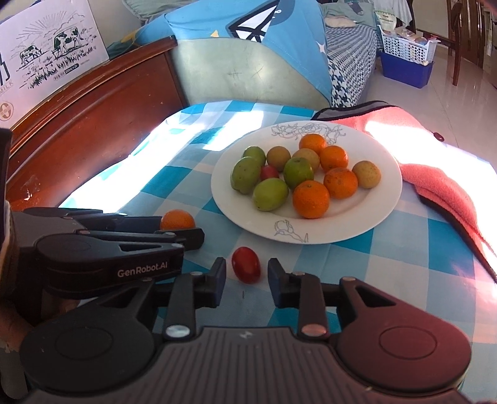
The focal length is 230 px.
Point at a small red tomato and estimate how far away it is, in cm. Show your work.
Pixel: (245, 264)
Opposite edges: (241, 246), (251, 284)
Span in the image = √((251 - 241)² + (284 - 246)²) = 39 px
Physical span ≈ 2.9 cm
Depth = focal length · physical span / span in the image = 230 · 2.9 / 39 = 17.1 cm
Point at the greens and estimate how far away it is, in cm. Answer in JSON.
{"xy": [271, 195], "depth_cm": 19.9}
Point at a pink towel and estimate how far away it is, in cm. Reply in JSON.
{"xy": [440, 186], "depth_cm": 15.8}
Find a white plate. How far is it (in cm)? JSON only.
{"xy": [382, 199], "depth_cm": 18.3}
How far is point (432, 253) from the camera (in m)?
0.149
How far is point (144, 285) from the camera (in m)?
0.081
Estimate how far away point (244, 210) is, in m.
0.208
